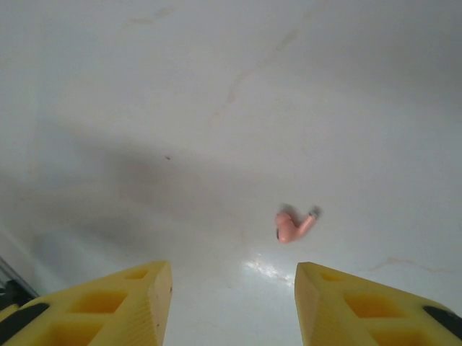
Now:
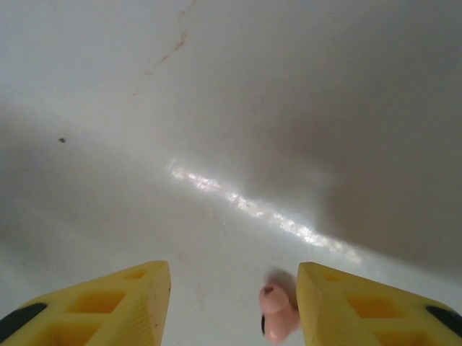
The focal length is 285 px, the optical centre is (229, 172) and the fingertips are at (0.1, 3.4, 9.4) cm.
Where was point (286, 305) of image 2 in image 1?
[290, 219]
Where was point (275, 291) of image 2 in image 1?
[283, 213]
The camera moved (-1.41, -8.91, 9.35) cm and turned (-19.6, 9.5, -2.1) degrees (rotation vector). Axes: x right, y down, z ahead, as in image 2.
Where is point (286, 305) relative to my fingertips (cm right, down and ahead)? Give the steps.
Same point in image 1: (290, 219)
Lens distortion: small
Corrected for the turn = (290, 219) rotated by (19.6, -9.5, 2.1) degrees = (242, 122)
Shift in y = 122 - 305 = -183 px
Pixels from centre = 122 - 172 = -50 px
Depth = (focal length · move down - pixels from centre · move ahead) / shift = (285 · (-8.91) - (-50) · 9.35) / (-183) = (-2539.35 - (-467.5)) / (-183) = -2071.85 / (-183) = 11.3 cm
Right of the camera = (x - centre x) · depth / focal length = (286 - 229) · 11.3 / 285 = 2.3 cm
Down from the camera = (y - centre y) · depth / focal length = (305 - 172) · 11.3 / 285 = 5.3 cm
From the fingertips = (right, down, depth) - fingertips = (2.3, 5.3, 11.3) - (0.1, 3.4, 9.4) = (2.2, 1.9, 1.9) cm
Between the fingers? no
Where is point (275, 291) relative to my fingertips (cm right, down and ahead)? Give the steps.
Same point in image 1: (283, 213)
Lens distortion: small
Corrected for the turn = (283, 213) rotated by (19.6, -9.5, 2.1) degrees = (235, 115)
Shift in y = 115 - 291 = -176 px
Pixels from centre = 115 - 172 = -57 px
Depth = (focal length · move down - pixels from centre · move ahead) / shift = (285 · (-8.91) - (-57) · 9.35) / (-176) = (-2539.35 - (-532.95)) / (-176) = -2006.4 / (-176) = 11.4 cm
Right of the camera = (x - centre x) · depth / focal length = (275 - 229) · 11.4 / 285 = 1.8 cm
Down from the camera = (y - centre y) · depth / focal length = (291 - 172) · 11.4 / 285 = 4.8 cm
From the fingertips = (right, down, depth) - fingertips = (1.8, 4.8, 11.4) - (0.1, 3.4, 9.4) = (1.7, 1.4, 2.0) cm
Between the fingers? no
